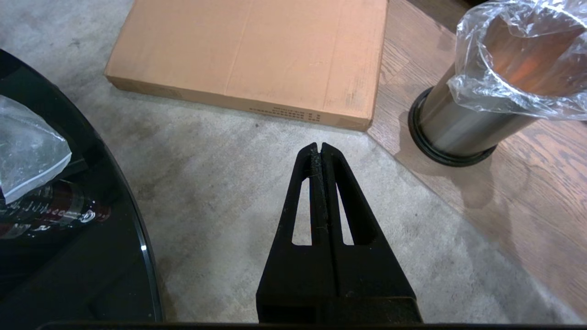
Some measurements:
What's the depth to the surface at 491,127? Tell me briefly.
The surface at 491,127 sits about 59.0 centimeters away.

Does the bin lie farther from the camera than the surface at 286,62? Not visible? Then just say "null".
no

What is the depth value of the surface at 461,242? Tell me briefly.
About 70.1 centimeters.

